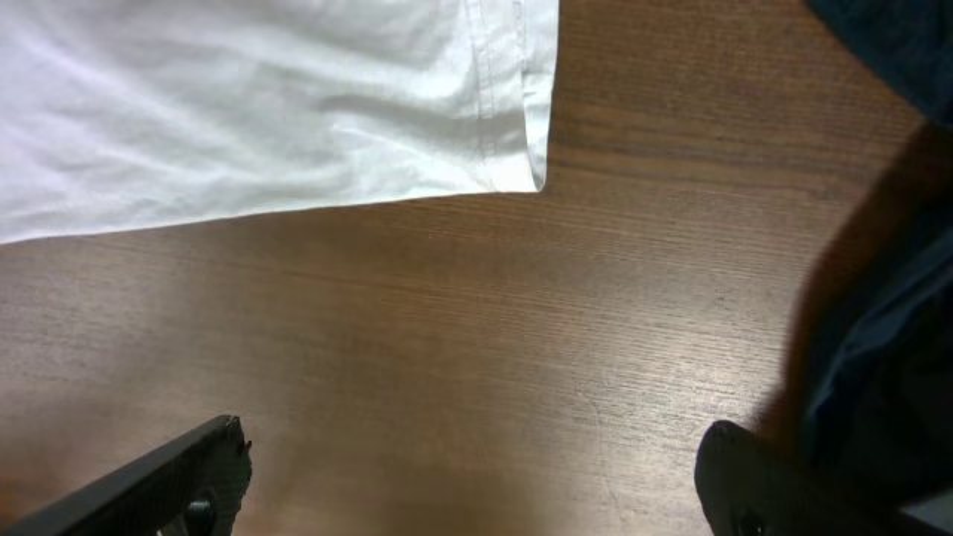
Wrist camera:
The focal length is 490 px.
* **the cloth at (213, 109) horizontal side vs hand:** left
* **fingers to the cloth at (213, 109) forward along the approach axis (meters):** 0.170
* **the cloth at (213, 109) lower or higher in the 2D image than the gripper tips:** higher
